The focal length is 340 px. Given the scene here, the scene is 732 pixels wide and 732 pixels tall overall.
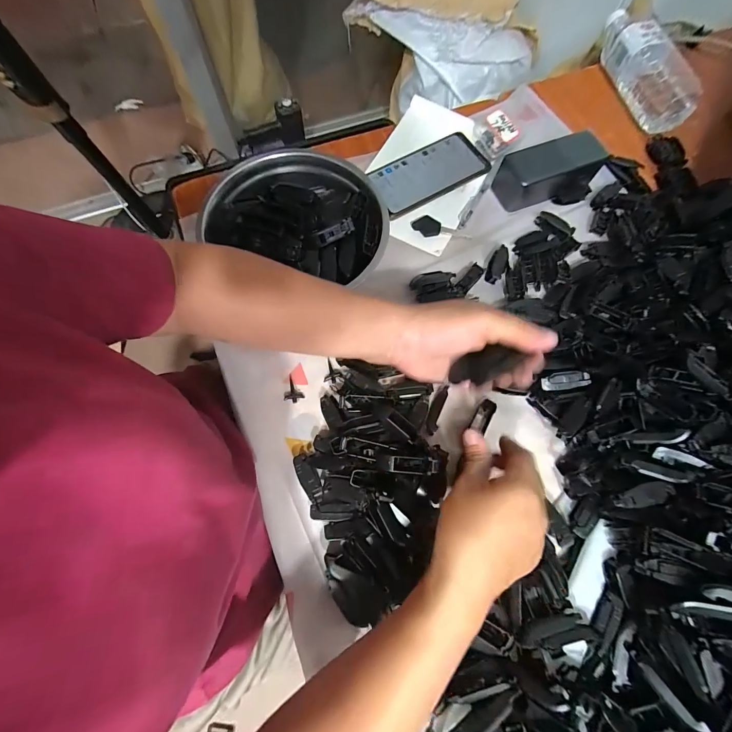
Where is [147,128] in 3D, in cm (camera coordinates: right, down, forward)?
(-84.9, -92.1, 132.6)

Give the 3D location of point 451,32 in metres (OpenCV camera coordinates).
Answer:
(0.207, -0.810, 0.829)

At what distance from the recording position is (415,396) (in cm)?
36.8

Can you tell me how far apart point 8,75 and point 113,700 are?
0.916 m

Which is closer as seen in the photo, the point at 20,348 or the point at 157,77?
the point at 20,348

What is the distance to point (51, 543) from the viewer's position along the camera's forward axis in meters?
0.157

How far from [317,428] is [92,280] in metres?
0.229

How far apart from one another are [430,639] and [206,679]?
10.90 inches

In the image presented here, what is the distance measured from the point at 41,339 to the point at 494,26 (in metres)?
1.120

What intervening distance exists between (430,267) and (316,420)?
0.229 m

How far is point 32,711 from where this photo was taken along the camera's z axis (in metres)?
0.136

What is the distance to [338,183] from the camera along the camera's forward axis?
41.3 centimetres

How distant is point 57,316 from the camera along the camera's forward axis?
0.624 ft

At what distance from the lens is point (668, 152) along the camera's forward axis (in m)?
0.474

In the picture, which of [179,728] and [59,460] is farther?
[179,728]

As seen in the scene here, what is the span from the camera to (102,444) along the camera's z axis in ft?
0.601

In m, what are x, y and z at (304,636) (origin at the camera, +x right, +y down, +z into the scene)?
(-0.053, 0.233, 0.295)

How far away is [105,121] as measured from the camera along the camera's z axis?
134.9 cm

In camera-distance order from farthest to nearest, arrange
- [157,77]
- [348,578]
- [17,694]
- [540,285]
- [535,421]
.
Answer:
[157,77], [540,285], [535,421], [348,578], [17,694]

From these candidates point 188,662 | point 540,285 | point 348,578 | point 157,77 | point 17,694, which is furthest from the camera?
point 157,77

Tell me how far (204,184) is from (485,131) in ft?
1.266

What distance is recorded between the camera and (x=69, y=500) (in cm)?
16.6

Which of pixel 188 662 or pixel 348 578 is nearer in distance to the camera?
pixel 188 662
